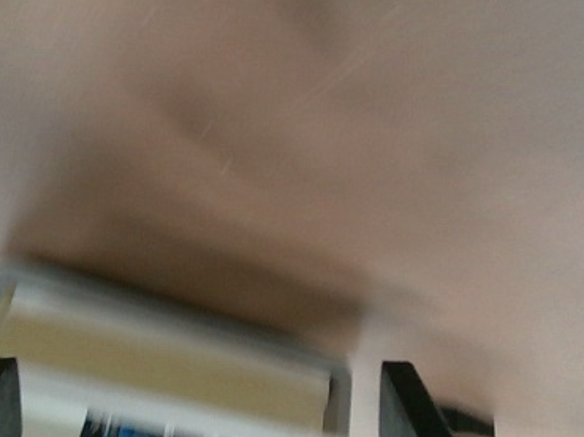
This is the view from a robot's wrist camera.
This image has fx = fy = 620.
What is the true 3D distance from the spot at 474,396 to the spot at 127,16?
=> around 46.2cm
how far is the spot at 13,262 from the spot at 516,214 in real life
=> around 31.8cm
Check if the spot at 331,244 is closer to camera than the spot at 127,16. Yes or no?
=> no
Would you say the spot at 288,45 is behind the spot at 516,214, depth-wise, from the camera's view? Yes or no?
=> no
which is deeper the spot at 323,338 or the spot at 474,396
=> the spot at 474,396
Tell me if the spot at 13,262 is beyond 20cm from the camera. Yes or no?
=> yes
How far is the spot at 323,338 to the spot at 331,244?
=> around 16.9cm
